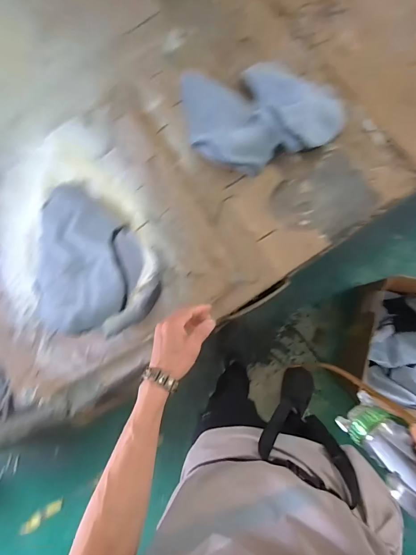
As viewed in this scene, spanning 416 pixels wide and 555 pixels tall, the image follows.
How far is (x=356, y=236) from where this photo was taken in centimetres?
133.6

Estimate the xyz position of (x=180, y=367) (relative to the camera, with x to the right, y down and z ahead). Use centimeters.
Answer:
(-4.0, 13.2, 47.1)

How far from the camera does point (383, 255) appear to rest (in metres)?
1.35

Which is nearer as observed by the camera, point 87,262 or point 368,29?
point 87,262

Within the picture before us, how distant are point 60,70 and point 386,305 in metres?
1.37

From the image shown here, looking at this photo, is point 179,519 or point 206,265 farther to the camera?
point 206,265

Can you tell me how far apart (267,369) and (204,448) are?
90.3 centimetres

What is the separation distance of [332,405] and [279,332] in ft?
1.21

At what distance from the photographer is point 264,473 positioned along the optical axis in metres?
0.42

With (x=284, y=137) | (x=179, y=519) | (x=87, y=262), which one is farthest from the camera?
(x=284, y=137)

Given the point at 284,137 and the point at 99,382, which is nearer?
the point at 284,137

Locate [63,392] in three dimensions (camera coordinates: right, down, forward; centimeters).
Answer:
(-35.0, 27.9, 77.6)

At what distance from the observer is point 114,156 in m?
0.76

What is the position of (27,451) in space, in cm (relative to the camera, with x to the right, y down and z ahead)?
(-87.9, 84.9, 155.7)

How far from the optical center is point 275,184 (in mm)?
712

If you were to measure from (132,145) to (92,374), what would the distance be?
1.801ft

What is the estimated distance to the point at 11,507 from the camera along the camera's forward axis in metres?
1.58

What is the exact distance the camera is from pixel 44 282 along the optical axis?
59.3 centimetres

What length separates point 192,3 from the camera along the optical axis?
2.732 ft

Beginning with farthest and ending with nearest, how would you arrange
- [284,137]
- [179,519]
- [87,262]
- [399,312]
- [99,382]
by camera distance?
[399,312] > [99,382] > [284,137] > [87,262] > [179,519]

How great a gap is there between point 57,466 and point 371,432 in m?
1.76

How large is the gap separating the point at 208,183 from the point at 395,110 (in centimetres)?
47.9

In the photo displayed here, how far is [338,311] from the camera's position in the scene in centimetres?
131.8
